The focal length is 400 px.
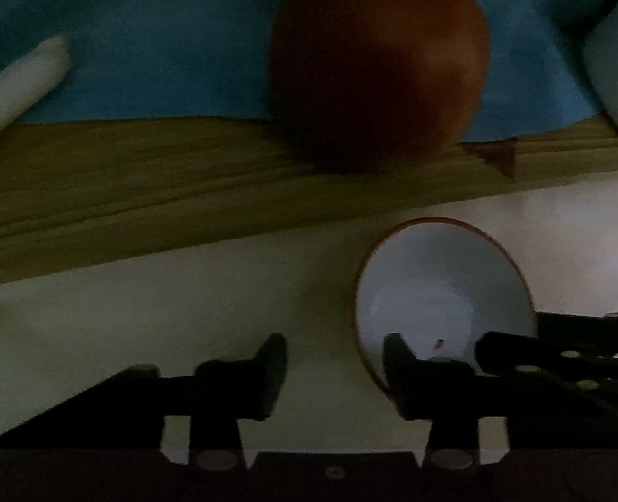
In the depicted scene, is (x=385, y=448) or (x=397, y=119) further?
(x=385, y=448)

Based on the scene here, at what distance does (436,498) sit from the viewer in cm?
4.8

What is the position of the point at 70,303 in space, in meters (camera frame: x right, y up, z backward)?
(-0.110, -0.025, -0.158)

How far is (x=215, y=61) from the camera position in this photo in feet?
0.42

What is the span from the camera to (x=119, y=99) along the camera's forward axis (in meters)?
0.13

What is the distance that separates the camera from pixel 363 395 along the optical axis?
0.17 m

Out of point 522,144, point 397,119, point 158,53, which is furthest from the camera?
point 522,144

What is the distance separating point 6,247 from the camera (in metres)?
0.11

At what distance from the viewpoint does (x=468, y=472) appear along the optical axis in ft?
0.17

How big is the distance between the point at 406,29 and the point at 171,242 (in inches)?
3.70

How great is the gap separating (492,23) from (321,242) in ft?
0.44

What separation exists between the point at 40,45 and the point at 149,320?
12.6cm

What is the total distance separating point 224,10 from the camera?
117mm

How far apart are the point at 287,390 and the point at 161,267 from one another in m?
0.08

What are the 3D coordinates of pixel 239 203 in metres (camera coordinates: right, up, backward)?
(-0.023, 0.016, -0.128)

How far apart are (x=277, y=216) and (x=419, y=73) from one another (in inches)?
2.49

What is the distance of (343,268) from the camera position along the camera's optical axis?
187 mm

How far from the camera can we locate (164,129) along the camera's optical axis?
0.428ft

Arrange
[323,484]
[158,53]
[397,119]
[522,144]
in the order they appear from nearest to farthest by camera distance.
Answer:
[323,484] < [397,119] < [158,53] < [522,144]

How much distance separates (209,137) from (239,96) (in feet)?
0.06

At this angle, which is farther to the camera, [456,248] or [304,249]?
[304,249]

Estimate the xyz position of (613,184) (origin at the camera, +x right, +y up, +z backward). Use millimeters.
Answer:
(187, 40, -187)

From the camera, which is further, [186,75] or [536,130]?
[536,130]
